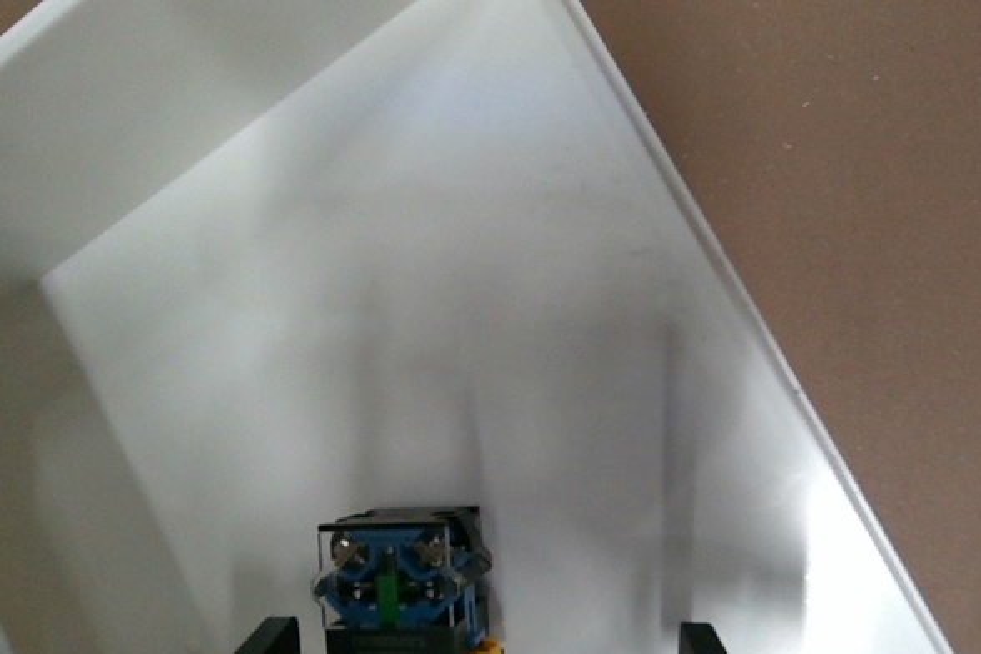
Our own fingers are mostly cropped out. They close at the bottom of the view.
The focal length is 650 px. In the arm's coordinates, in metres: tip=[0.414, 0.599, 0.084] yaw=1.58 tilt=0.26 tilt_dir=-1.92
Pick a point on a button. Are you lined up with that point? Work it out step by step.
Button: pixel (401, 643)
Spot straight below the gripper: (495, 637)
Offset right in the image ≈ -0.017 m
Offset up in the image ≈ 0.005 m
Image right, in the arm's axes = (cos(yaw), sin(yaw)) = (cos(1.58), sin(1.58)) = (-0.009, 1.000)
Image up, in the arm's axes = (-sin(yaw), cos(yaw)) = (-1.000, -0.009)
Move = offset right × image right + offset up × image up = -0.017 × (-0.009, 1.000) + 0.005 × (-1.000, -0.009) = (-0.005, -0.017) m
Goal = tip + move = (0.414, 0.599) + (-0.005, -0.017) = (0.409, 0.582) m
Distance to move = √((-0.005)² + (-0.017)²) = 0.018 m
Lined up (within 0.02 m)? 0.018 < 0.02, so yes
